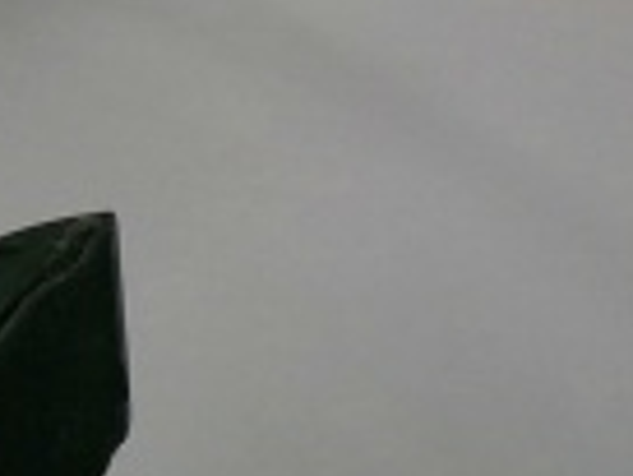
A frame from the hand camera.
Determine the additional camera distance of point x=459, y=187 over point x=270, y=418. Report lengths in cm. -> 4.1 cm.
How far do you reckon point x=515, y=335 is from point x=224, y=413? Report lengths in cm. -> 5.9 cm.
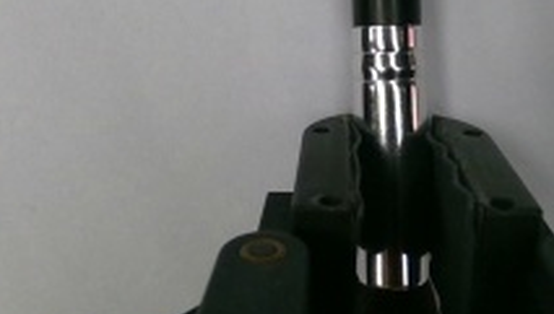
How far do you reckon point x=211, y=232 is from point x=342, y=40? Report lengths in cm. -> 4.5 cm.
